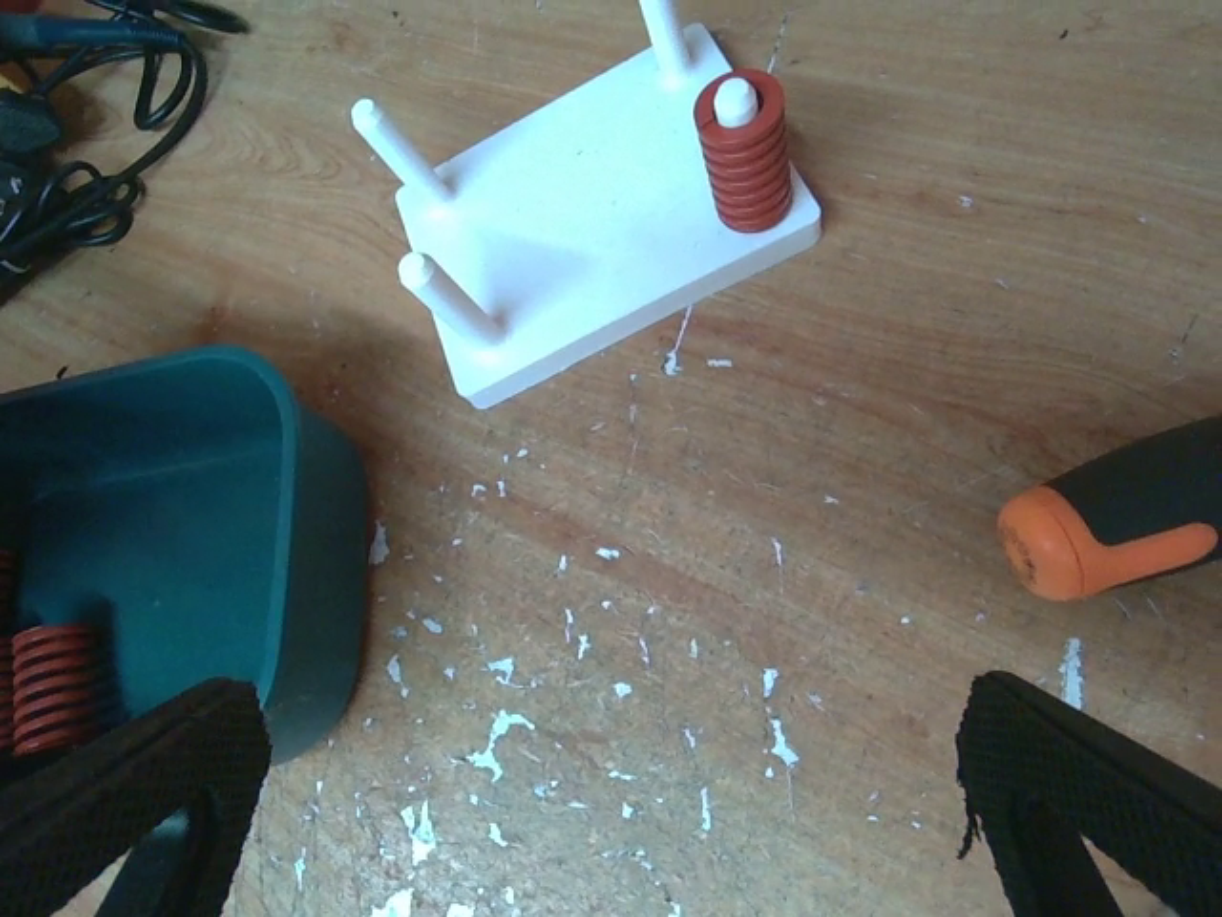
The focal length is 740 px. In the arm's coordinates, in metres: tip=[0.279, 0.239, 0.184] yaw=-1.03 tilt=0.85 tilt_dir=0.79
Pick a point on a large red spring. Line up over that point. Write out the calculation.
Large red spring: at (745, 157)
Where the gripper would land: (758, 718)
Offset right in the image ≈ 0.014 m
Offset up in the image ≈ 0.177 m
Image right, in the arm's axes = (cos(yaw), sin(yaw)) = (cos(-1.03), sin(-1.03)) = (0.515, -0.857)
Image up, in the arm's axes = (-sin(yaw), cos(yaw)) = (0.857, 0.515)
Move = offset right · image right + offset up · image up = 0.014 · (0.515, -0.857) + 0.177 · (0.857, 0.515) = (0.159, 0.079) m
New position = tip + move = (0.279, 0.239) + (0.159, 0.079) = (0.438, 0.318) m
Distance to move = √(0.159² + 0.079²) = 0.178 m
Lined up already (within 0.02 m)? 0.178 ≥ 0.02, so no
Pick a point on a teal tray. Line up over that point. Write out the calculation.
Teal tray: at (184, 511)
Where the gripper would land: (758, 718)
Offset right in the image ≈ -0.259 m
Offset up in the image ≈ 0.091 m
Image right, in the arm's axes = (cos(yaw), sin(yaw)) = (cos(-1.03), sin(-1.03)) = (0.515, -0.857)
Image up, in the arm's axes = (-sin(yaw), cos(yaw)) = (0.857, 0.515)
Move = offset right · image right + offset up · image up = -0.259 · (0.515, -0.857) + 0.091 · (0.857, 0.515) = (-0.055, 0.269) m
New position = tip + move = (0.279, 0.239) + (-0.055, 0.269) = (0.224, 0.508) m
Distance to move = √((-0.055)² + 0.269²) = 0.275 m
Lined up already (within 0.02 m)? 0.275 ≥ 0.02, so no
